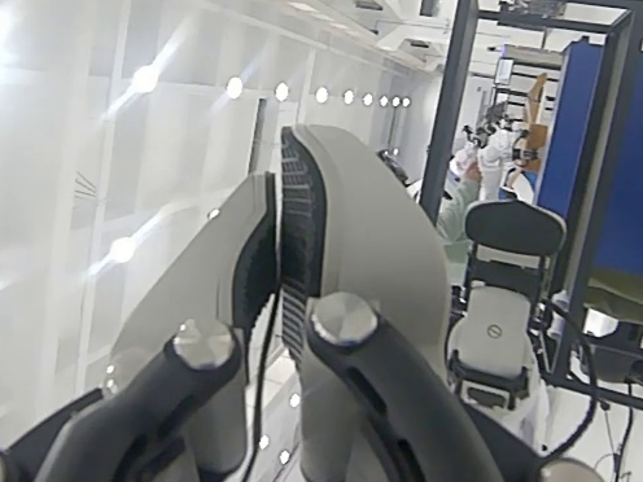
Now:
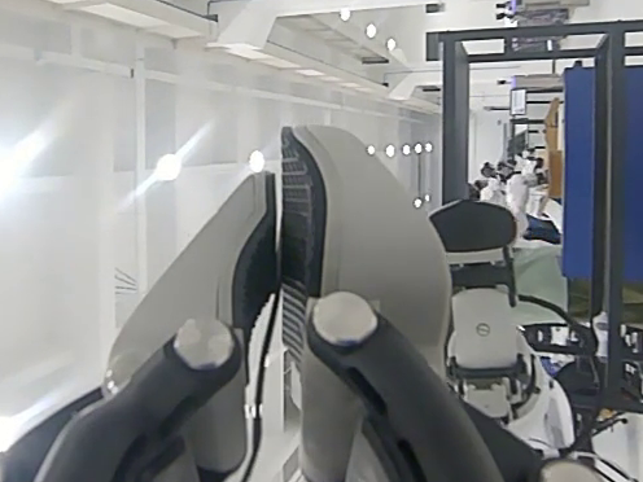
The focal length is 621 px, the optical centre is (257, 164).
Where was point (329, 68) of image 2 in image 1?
[323, 5]
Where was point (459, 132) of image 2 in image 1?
[457, 93]
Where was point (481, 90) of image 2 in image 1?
[472, 53]
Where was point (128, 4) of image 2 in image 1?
out of view
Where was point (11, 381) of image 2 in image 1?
out of view
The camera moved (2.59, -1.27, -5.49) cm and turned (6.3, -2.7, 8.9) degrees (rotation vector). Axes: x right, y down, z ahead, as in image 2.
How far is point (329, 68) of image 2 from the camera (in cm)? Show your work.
Match in image 1: (323, 5)
Lens distortion: small
Corrected for the turn = (323, 5) rotated by (-6.3, 2.7, -8.9) degrees = (331, 65)
Shift in y = 65 - 68 = -3 px, too small to triangulate
Estimated depth ≈ 655.3 cm
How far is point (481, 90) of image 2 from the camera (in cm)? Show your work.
Match in image 1: (472, 53)
Lens distortion: small
Corrected for the turn = (472, 53) rotated by (-6.3, 2.7, -8.9) degrees = (487, 87)
Shift in x = 487 - 481 = 6 px, too small to triangulate
Estimated depth ≈ 511.7 cm
